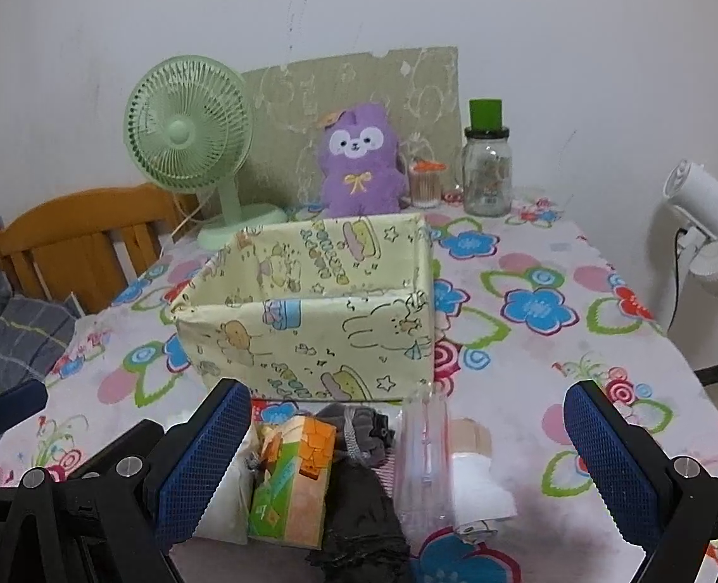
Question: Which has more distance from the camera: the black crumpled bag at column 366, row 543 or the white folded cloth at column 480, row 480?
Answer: white folded cloth

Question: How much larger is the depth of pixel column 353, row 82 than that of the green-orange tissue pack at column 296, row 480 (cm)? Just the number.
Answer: 45.7

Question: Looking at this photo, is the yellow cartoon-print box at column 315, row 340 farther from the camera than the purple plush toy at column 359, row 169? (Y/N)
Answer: N

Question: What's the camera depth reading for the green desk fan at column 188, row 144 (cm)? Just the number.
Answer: 50.1

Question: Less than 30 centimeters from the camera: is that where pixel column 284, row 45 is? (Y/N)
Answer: N

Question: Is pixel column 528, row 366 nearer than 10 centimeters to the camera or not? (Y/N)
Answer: N

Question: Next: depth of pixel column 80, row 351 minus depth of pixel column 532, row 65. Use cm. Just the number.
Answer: -15.8

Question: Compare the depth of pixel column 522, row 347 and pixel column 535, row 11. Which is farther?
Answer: pixel column 535, row 11

